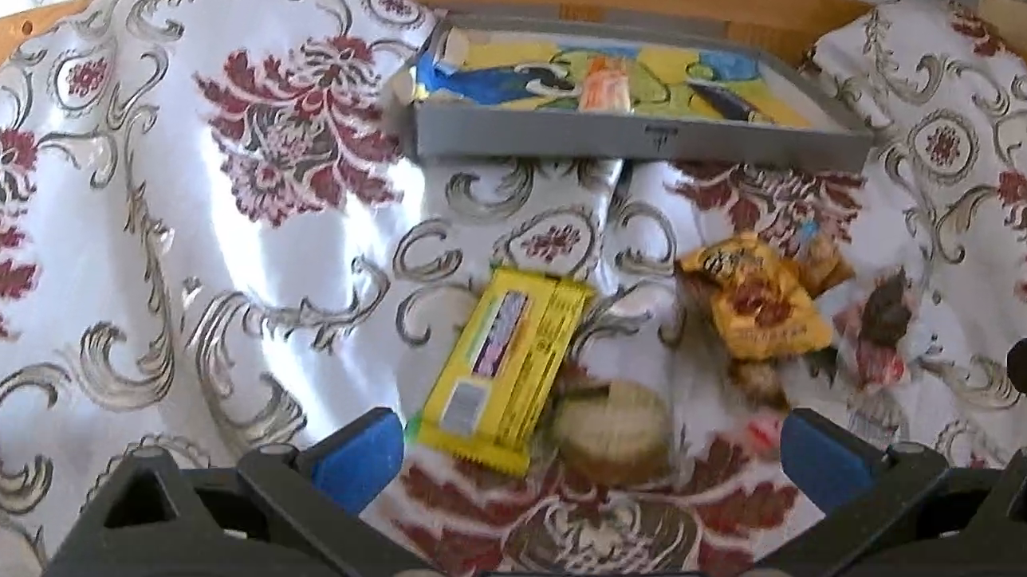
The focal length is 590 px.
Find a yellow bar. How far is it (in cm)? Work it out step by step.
Pixel: (503, 365)
Edges: (454, 345), (553, 383)
Apparent size = √((553 − 454)² + (383 − 345)²) = 106 px
Real size ≈ 5.1 cm
Distance = focal length × real size ÷ apparent size = 590 × 5.1 ÷ 106 = 28.4 cm
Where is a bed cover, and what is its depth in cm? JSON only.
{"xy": [188, 226], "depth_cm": 24.2}
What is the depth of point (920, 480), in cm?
7.8
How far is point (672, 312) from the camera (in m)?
0.327
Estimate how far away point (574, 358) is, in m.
0.307
